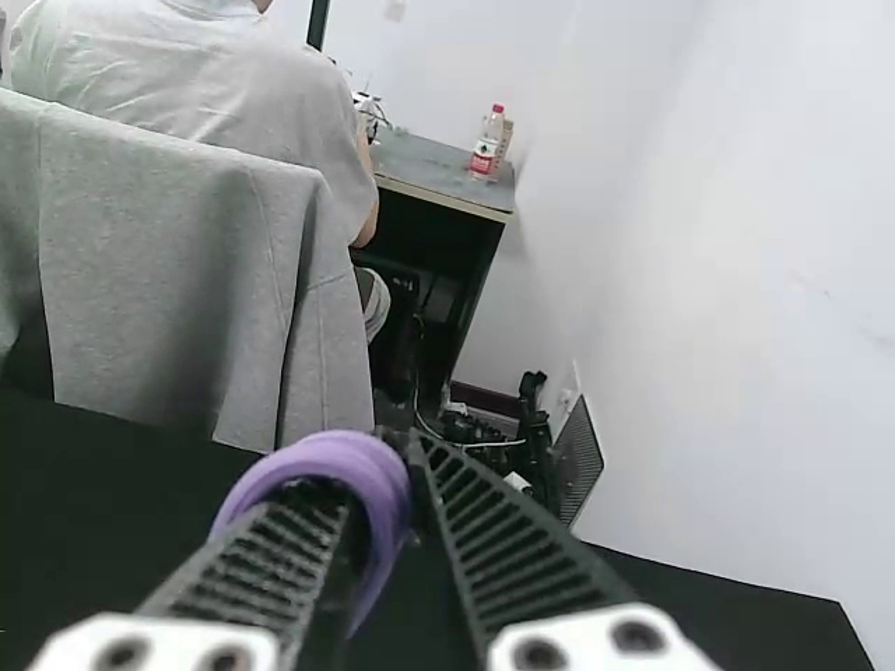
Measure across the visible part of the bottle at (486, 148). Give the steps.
Real size ≈ 20.1 cm
Opposite edges: (478, 176), (499, 105)
Size in the image = √((499 − 478)² + (176 − 105)²) = 74 px
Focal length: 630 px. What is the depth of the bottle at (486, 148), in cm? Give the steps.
Distance from the camera = focal length × real size / size in the image = 630 × 20.1 / 74 = 171.1 cm
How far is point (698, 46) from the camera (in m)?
1.44
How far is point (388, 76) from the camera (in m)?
1.89
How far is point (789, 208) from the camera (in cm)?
90.3
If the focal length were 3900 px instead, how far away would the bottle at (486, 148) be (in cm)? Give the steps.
Distance from the camera = focal length × real size / size in the image = 3900 × 20.1 / 74 = 1059.3 cm
